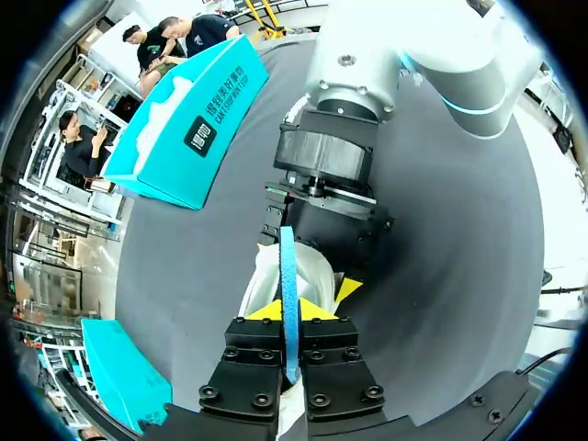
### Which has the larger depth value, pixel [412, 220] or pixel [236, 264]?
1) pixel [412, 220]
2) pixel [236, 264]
2) pixel [236, 264]

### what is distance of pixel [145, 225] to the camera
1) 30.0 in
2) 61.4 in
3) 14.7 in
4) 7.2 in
3) 14.7 in

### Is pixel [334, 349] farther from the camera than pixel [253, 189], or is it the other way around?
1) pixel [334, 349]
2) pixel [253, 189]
2) pixel [253, 189]

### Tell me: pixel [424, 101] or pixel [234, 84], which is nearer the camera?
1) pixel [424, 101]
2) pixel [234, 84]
1) pixel [424, 101]

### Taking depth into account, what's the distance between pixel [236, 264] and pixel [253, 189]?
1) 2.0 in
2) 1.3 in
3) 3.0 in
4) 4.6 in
4) 4.6 in

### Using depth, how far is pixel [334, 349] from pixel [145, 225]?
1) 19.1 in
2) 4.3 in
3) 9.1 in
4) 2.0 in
1) 19.1 in

